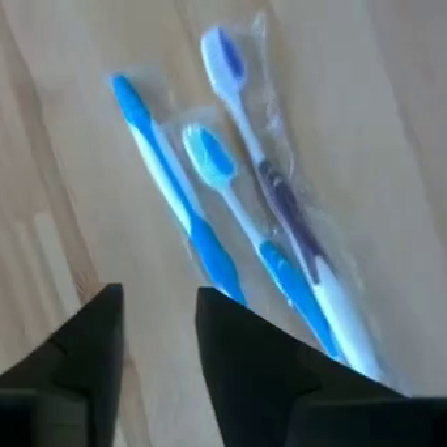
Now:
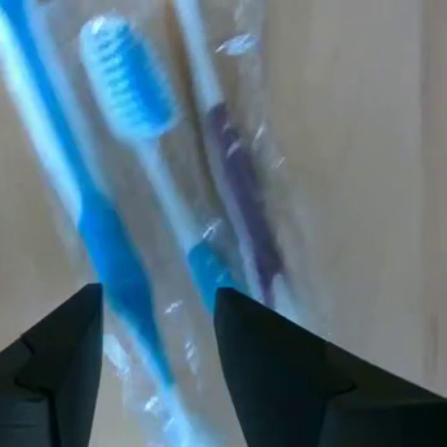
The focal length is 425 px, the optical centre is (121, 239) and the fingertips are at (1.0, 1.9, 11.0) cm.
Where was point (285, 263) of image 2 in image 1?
[321, 248]
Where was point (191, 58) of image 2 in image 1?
[244, 139]
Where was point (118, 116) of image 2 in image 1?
[205, 176]
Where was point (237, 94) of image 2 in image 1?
[274, 153]
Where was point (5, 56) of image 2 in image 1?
[145, 154]
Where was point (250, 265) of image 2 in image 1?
[298, 252]
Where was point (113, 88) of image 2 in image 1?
[202, 161]
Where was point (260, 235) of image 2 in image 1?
[301, 232]
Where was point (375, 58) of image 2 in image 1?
[363, 119]
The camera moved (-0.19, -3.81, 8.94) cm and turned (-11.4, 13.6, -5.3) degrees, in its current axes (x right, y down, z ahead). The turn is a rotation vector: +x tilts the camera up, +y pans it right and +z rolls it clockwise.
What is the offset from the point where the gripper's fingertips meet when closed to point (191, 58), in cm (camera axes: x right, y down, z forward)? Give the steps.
Same point in image 1: (244, 139)
Lens distortion: small
With the camera's turn undone = (244, 139) rotated by (11.4, -13.6, 5.3) degrees = (157, 58)
Disparity in x = 157 - 191 = -34 px
Pixels from centre = 157 - 121 = 36 px
Depth = (focal length * move right - pixels from centre * move ahead) / disparity = (425 * (-0.19) - 36 * 8.94) / (-34) = (-80.75 - 321.84) / (-34) = -402.59 / (-34) = 11.8 cm
Right of the camera = (x - centre x) * depth / focal length = (191 - 121) * 11.8 / 425 = 1.9 cm
Down from the camera = (y - centre y) * depth / focal length = (58 - 239) * 11.8 / 425 = -5.0 cm
From the fingertips = (right, down, depth) - fingertips = (1.9, -5.0, 11.8) - (1.0, 1.9, 11.0) = (0.9, -6.9, 0.8) cm
Between the fingers? no
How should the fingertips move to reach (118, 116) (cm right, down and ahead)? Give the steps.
Same point in image 1: (205, 176)
Lens distortion: small, but there's too little parallax to triangulate reliably
Estimated depth: about 11.1 cm
Right of the camera = (x - centre x) * depth / focal length = (118 - 121) * 11.1 / 425 = -0.1 cm
Down from the camera = (y - centre y) * depth / focal length = (116 - 239) * 11.1 / 425 = -3.2 cm
From the fingertips = (right, down, depth) - fingertips = (-0.1, -3.2, 11.1) - (1.0, 1.9, 11.0) = (-1.1, -5.1, 0.1) cm
Between the fingers? no
